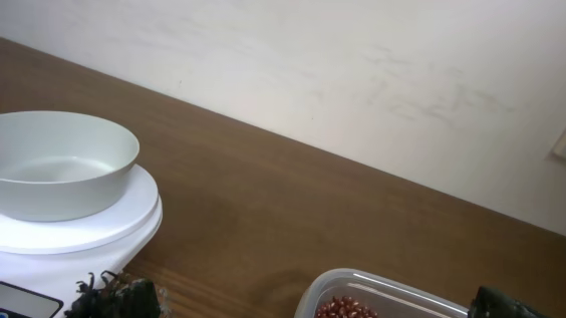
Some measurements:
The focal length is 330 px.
> I'm trying to aim at the container at pixel (x=406, y=306) — tell me the sideways and up/down shift. No need to be exact. Reply in plain English.
69 mm to the right and 127 mm down to line up with the container at pixel (x=406, y=306).
> Determine how far the end effector tips are from the scale at pixel (x=52, y=251). No need to be exact. Tell me briefly.
About 245 mm straight-line.
> Could you work out how far sideways the hand needs to shift to line up with the bowl at pixel (x=67, y=150)? No need to be exact. Tell me briefly.
Estimate: 245 mm to the left.
